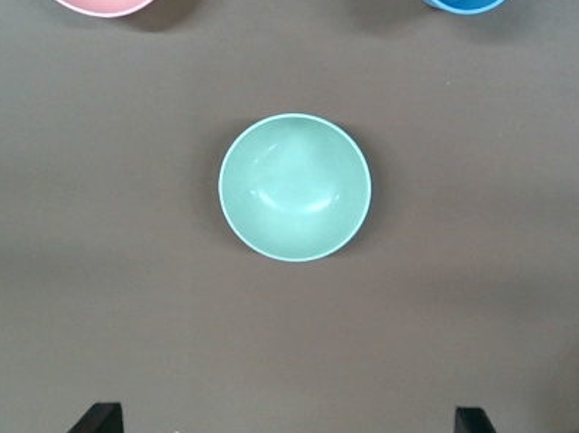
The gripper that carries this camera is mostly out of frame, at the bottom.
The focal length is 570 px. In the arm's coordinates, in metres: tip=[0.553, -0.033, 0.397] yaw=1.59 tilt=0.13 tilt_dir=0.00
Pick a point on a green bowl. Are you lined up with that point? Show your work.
Green bowl: pixel (293, 183)
Spot straight below the gripper: (316, 178)
Error right in the image ≈ -0.023 m
Error up in the image ≈ -0.006 m
Image right, in the arm's axes = (cos(yaw), sin(yaw)) = (cos(1.59), sin(1.59)) = (-0.019, 1.000)
Image up, in the arm's axes = (-sin(yaw), cos(yaw)) = (-1.000, -0.019)
Move = error right * image right + error up * image up = -0.023 * (-0.019, 1.000) + (-0.006) * (-1.000, -0.019) = (0.006, -0.023) m
Goal = tip + move = (0.553, -0.033) + (0.006, -0.023) = (0.559, -0.056) m
Distance to move = sqrt(0.006^2 + (-0.023)^2) = 0.024 m
Lined up (within 0.02 m)? 0.024 >= 0.02, so no
